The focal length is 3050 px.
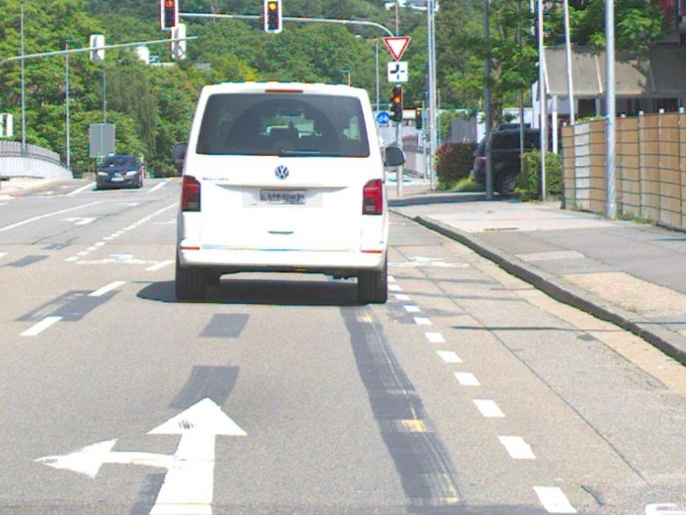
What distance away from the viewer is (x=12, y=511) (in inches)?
513

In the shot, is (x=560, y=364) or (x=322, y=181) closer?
(x=560, y=364)

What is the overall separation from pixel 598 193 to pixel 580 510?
46208mm

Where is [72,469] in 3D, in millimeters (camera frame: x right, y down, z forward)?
(-1292, 1001, 14644)

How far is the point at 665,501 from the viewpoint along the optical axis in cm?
1378

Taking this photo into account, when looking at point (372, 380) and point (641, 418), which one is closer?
point (641, 418)

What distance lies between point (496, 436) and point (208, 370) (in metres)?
4.62

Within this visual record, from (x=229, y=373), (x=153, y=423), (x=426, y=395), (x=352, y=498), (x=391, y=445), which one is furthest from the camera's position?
(x=229, y=373)

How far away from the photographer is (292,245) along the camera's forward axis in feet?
85.9

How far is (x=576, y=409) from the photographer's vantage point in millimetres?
18408

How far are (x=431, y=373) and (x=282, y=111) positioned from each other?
5946mm

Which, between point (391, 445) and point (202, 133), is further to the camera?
point (202, 133)

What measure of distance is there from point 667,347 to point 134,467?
27.3 ft

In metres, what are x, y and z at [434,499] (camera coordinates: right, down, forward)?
(0.41, 1.07, 13.70)

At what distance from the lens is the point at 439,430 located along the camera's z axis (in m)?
16.6

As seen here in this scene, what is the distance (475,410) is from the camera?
711 inches

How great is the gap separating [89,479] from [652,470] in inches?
111

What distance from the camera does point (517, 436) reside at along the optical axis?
54.0 ft

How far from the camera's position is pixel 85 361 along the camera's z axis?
21321mm

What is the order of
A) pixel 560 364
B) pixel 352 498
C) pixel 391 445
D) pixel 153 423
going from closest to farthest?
pixel 352 498, pixel 391 445, pixel 153 423, pixel 560 364

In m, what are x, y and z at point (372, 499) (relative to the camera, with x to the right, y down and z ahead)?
(0.13, 1.07, 13.65)

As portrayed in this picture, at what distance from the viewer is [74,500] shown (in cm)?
1347

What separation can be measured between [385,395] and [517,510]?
5.65 metres
